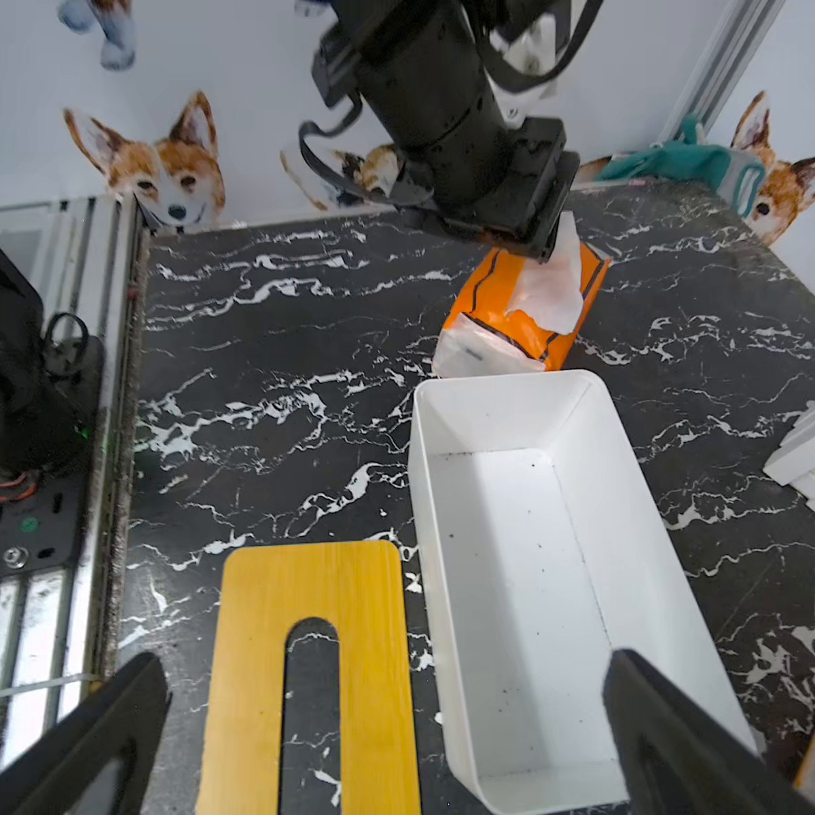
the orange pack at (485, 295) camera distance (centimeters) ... 37.1
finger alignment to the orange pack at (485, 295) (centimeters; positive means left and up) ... [-7.6, 0.2]
